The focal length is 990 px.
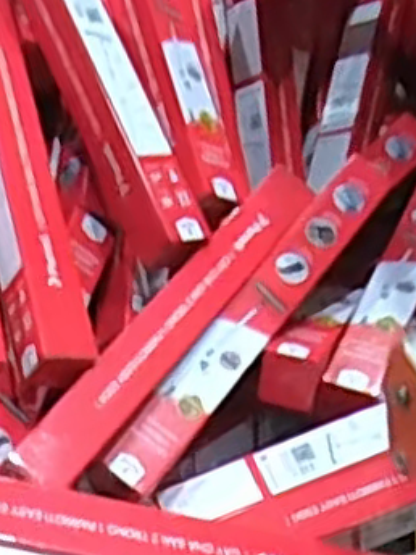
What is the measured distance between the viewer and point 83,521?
118.1 centimetres

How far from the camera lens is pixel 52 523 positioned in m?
1.168

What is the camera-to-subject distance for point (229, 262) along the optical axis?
152.7cm

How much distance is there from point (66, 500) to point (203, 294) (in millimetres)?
416

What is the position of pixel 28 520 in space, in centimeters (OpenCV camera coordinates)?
(-21.6, 29.2, 115.9)

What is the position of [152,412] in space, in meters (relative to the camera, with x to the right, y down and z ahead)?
(-0.077, 0.188, 1.370)

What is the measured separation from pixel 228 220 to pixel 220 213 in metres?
0.016

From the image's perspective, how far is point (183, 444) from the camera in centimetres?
138.0

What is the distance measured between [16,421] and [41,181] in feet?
1.186

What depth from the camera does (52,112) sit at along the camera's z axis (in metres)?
1.702

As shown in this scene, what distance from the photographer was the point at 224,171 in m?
1.582

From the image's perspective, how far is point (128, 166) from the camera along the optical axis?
1.511 meters

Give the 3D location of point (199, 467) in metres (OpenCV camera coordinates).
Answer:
(-0.014, 0.316, 1.633)

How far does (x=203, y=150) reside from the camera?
159.0cm

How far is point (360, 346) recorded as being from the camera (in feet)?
4.962
